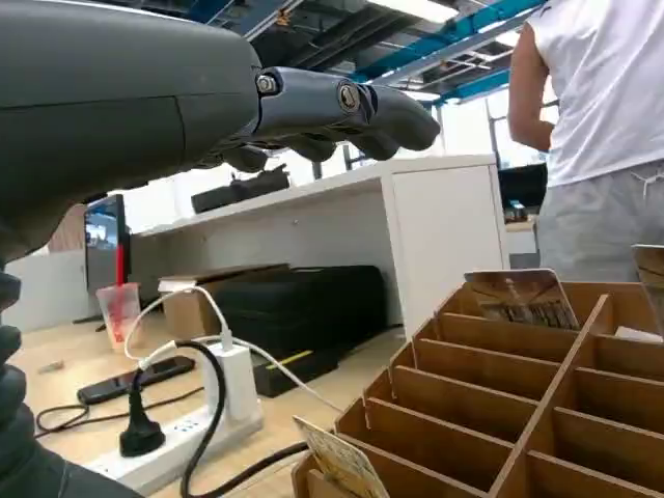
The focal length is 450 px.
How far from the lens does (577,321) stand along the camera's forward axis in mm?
265

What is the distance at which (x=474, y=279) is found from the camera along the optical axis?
11.69 inches

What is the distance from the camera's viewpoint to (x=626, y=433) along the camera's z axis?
0.621 feet

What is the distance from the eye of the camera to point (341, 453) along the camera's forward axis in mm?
217

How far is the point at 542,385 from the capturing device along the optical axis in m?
0.258

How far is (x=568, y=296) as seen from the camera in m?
0.284

